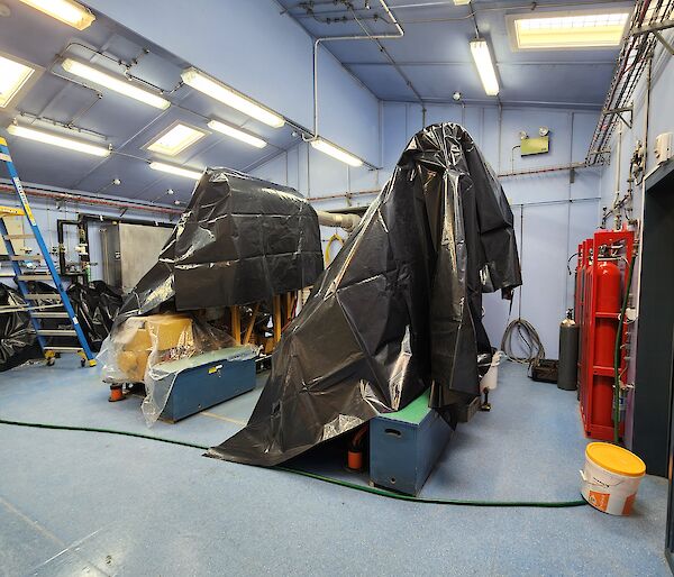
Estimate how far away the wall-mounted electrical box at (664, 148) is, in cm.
209.6
